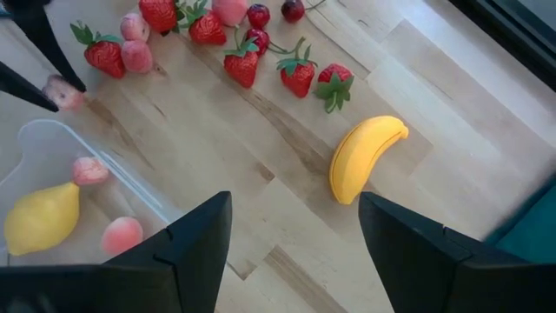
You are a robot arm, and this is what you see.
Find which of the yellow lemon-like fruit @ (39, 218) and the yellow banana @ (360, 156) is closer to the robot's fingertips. the yellow banana
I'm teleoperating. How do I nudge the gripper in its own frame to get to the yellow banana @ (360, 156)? right by 6.1 cm, then down by 3.1 cm, then forward by 13.1 cm
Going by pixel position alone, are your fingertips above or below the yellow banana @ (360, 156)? below
